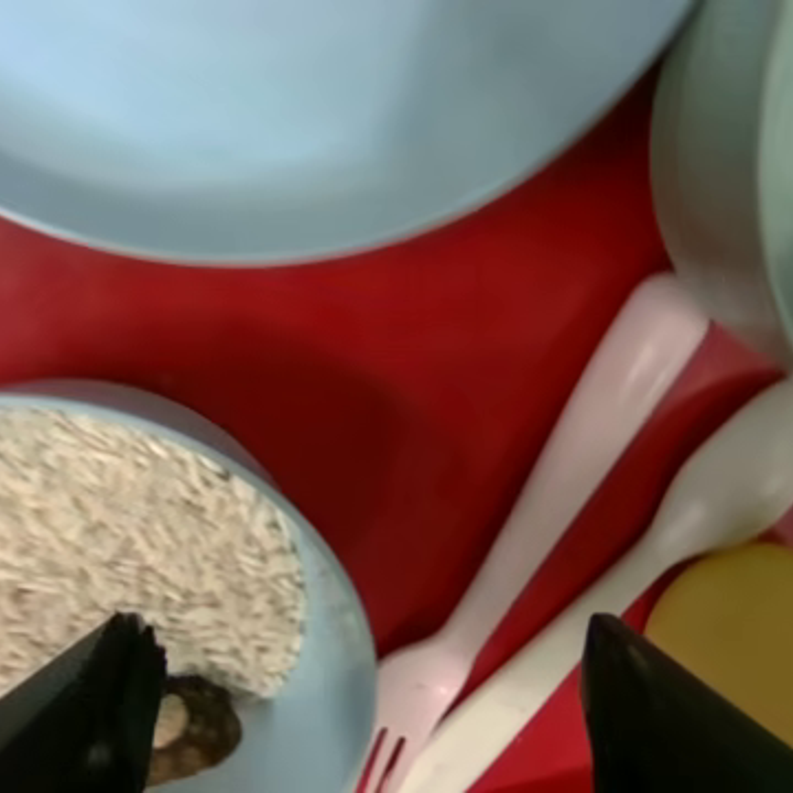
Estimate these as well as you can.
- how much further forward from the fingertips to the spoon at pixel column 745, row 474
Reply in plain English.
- The approach depth from the fingertips to the spoon at pixel column 745, row 474 is about 9.0 cm.
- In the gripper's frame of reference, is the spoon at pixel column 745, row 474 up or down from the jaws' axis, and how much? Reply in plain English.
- The up/down move of the end effector in its own frame that lines it up with the spoon at pixel column 745, row 474 is 2.8 cm down.
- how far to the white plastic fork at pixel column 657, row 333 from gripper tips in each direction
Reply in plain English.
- The displacement from the fingertips to the white plastic fork at pixel column 657, row 333 in the end-effector frame is 7.0 cm right, 1.0 cm up and 9.3 cm forward.
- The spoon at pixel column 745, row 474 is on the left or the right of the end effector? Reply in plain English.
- Measured against the claw, the spoon at pixel column 745, row 474 lies right.
